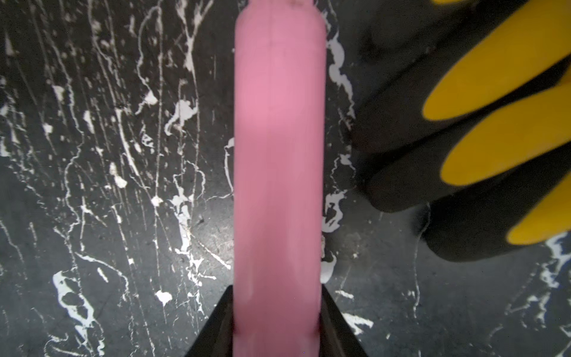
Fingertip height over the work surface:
0.022 m
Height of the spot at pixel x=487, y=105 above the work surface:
0.021 m
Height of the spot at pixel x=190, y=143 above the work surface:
0.000 m
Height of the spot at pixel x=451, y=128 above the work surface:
0.020 m
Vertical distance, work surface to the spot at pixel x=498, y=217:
0.020 m
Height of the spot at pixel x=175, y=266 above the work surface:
0.000 m
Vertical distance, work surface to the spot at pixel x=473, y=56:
0.022 m
